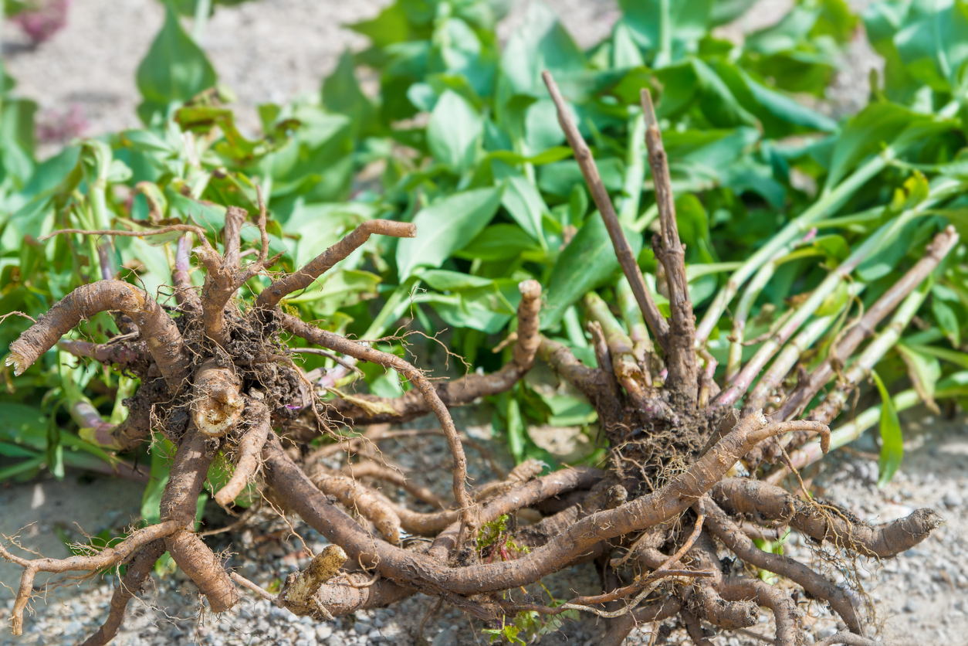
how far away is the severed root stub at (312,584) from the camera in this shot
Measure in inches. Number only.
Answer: 15
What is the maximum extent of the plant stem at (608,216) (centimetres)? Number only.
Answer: 14
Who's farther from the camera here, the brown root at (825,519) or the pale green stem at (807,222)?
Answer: pale green stem
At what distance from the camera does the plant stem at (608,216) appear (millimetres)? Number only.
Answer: 458
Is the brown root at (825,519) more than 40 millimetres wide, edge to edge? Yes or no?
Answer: No
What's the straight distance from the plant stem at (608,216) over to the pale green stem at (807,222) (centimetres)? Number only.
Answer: 15
